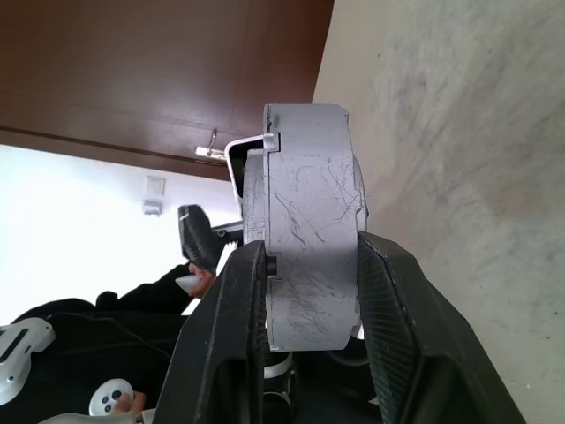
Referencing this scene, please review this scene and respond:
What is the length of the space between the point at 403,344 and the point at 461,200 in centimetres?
23.0

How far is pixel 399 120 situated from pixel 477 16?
117mm

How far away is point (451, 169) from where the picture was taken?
0.909 feet

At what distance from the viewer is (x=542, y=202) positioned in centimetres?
19.3

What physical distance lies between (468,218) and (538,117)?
7.8 centimetres

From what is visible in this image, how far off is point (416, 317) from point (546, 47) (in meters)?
0.223

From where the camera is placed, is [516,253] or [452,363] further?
[516,253]

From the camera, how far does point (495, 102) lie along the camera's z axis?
9.40 inches

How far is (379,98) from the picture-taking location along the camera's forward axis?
0.419m

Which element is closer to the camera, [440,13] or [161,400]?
[161,400]

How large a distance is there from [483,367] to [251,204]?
6.8cm

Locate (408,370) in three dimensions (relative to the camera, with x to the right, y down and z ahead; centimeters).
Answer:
(2.3, 2.8, 6.3)

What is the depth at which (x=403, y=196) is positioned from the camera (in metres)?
0.346

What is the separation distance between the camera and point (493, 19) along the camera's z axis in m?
0.248

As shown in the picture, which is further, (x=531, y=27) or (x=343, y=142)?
(x=531, y=27)

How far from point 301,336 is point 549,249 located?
15.9 centimetres

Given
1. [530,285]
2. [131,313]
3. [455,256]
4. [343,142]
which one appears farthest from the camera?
[131,313]

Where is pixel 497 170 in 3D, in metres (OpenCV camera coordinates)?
(0.144, -0.029, 0.230)

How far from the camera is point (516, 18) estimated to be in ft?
0.748

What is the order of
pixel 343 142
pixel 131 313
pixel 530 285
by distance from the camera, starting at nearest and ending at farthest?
1. pixel 343 142
2. pixel 530 285
3. pixel 131 313

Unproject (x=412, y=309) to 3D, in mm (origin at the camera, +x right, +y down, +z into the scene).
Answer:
(25, 18, 67)

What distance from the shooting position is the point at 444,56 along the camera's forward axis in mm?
301

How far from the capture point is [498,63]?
0.786 ft
